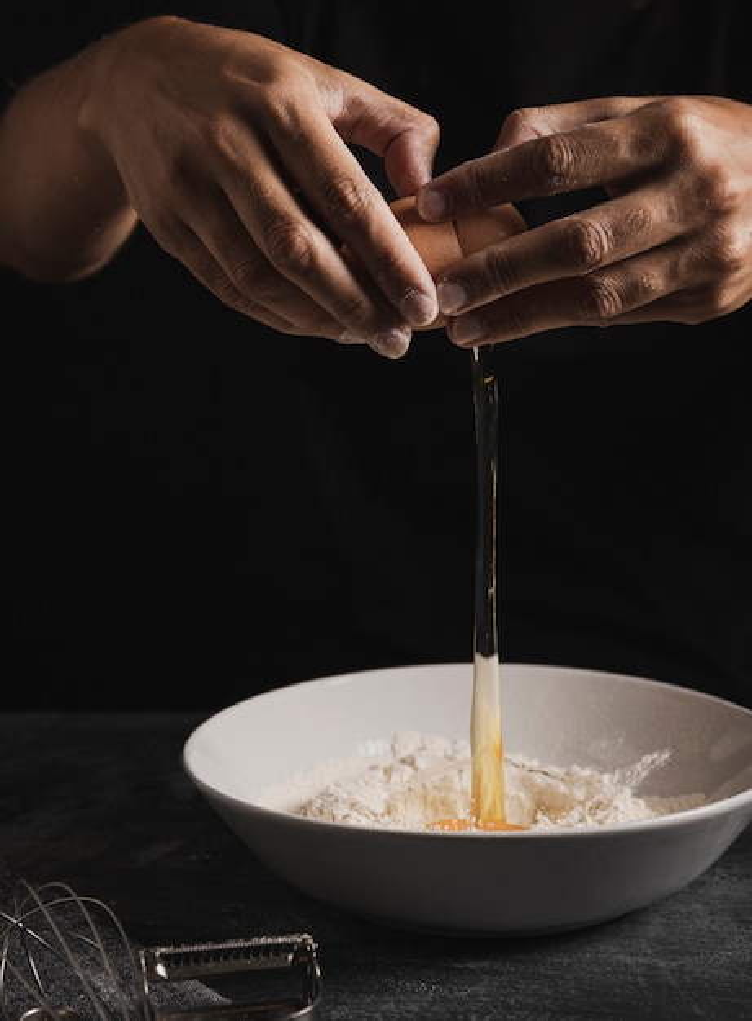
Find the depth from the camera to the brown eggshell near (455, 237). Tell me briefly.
Close to 75.1 cm.
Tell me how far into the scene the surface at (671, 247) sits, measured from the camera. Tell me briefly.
74.6 cm.
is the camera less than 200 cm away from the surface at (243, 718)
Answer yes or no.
yes
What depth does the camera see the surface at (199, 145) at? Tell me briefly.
Close to 73.1 cm.
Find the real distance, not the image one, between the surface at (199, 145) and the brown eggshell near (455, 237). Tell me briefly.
10.1 cm or so.
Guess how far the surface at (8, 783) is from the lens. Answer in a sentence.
The camera is 89.5 cm from the surface at (8, 783).
